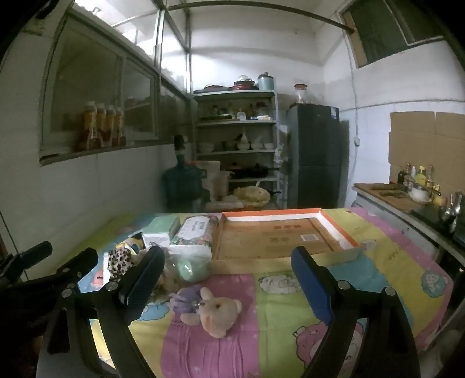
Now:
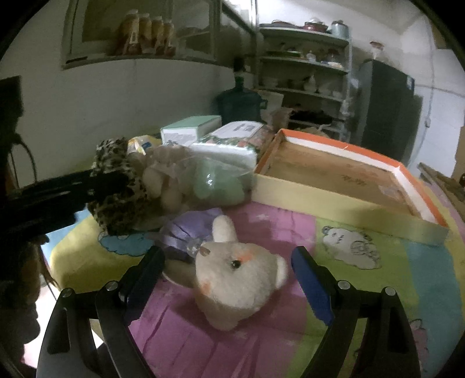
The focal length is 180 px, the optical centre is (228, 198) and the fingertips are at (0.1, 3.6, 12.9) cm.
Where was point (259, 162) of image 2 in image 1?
[213, 251]
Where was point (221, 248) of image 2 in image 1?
[208, 301]
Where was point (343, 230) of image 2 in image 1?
[272, 276]
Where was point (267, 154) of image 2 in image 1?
[216, 241]
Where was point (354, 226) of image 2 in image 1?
[279, 272]
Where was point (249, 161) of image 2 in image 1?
[207, 253]
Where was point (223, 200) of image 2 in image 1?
[198, 278]
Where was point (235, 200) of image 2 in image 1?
[205, 276]
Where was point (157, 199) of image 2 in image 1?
[161, 285]
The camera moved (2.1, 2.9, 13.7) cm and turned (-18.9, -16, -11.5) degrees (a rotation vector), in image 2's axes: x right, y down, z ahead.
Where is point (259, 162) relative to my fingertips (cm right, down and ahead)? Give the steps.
In image 1: (213, 251)
Lens distortion: too large to triangulate
Estimated depth ~ 19.7 cm
Right of the camera = (x - centre x) * depth / focal length = (259 - 228) * 19.7 / 180 = 3.4 cm
Down from the camera = (y - centre y) * depth / focal length = (162 - 198) * 19.7 / 180 = -3.9 cm
Offset = (right, down, depth) - fingertips = (3.4, -3.9, 19.7) - (0.1, 3.6, 12.9) = (3.3, -7.5, 6.8) cm
Between the fingers? no
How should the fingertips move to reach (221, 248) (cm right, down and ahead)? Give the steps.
In image 1: (208, 301)
Lens distortion: too large to triangulate
Estimated depth ~ 10.2 cm
Right of the camera = (x - centre x) * depth / focal length = (221 - 228) * 10.2 / 180 = -0.4 cm
Down from the camera = (y - centre y) * depth / focal length = (248 - 198) * 10.2 / 180 = 2.8 cm
Offset = (right, down, depth) - fingertips = (-0.4, 2.8, 10.2) - (0.1, 3.6, 12.9) = (-0.5, -0.8, -2.7) cm
Between the fingers? maybe
